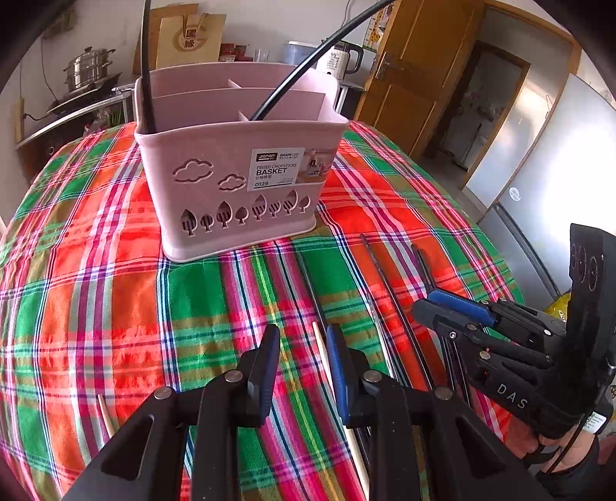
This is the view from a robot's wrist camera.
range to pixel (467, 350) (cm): 10.8
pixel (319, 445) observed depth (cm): 12.0
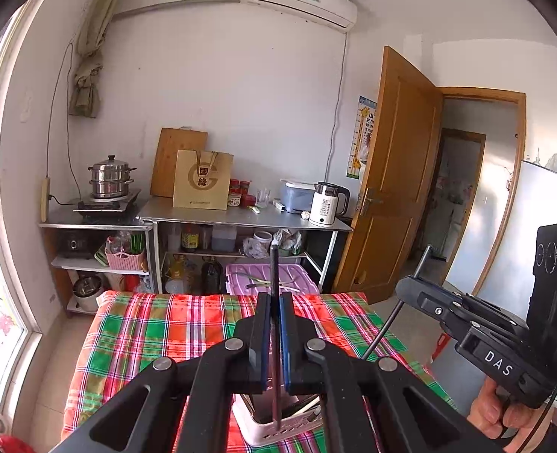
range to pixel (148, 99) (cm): 115.1
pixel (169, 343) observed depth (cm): 40.6
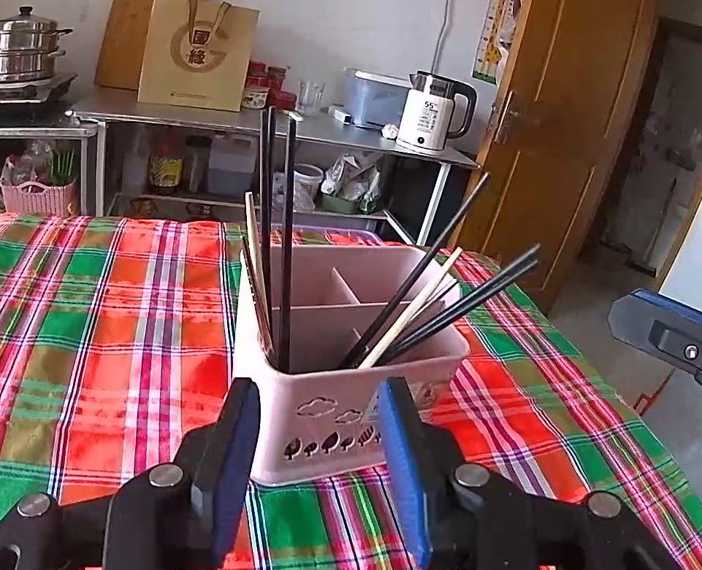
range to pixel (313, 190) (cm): 157.5
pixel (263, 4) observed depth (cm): 130.1
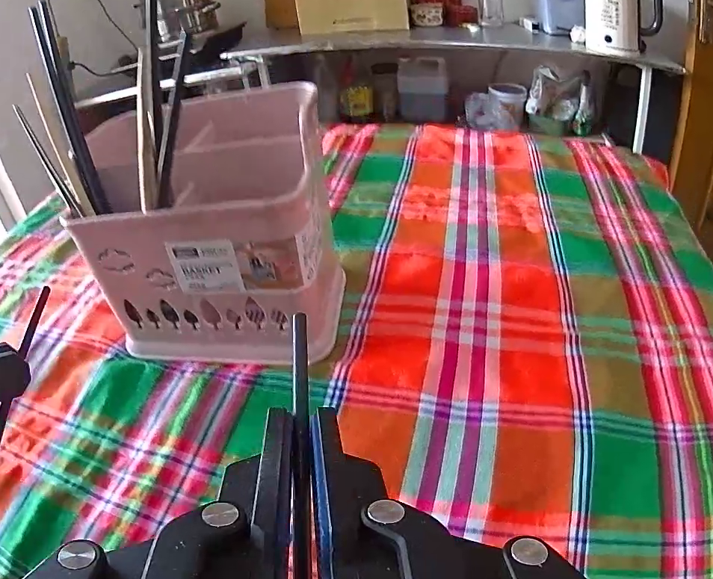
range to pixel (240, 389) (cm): 25.6
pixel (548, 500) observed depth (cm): 18.8
